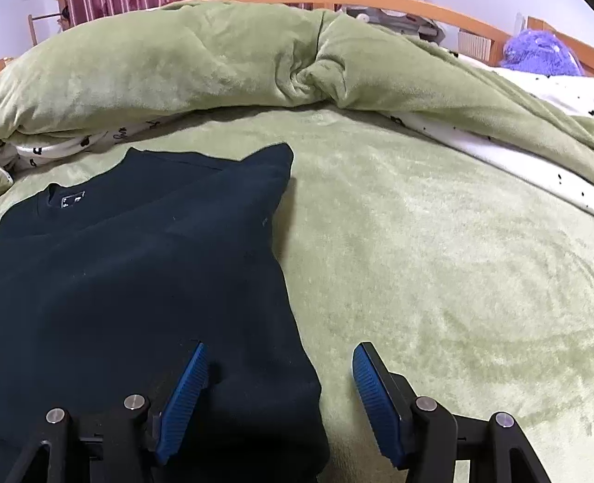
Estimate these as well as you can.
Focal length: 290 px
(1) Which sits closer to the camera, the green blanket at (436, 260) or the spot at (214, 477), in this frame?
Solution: The spot at (214, 477) is the nearer one.
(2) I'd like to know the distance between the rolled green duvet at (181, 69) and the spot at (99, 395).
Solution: Roughly 412 mm.
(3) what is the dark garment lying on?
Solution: the green bed cover
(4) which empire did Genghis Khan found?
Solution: Genghis Khan founded the Mongol Empire.
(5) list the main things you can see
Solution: dark top, green bedding, purple fluffy object, gripper fingers
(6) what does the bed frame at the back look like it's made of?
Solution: wood
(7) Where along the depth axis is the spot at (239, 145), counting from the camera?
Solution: Depth: 336 mm.
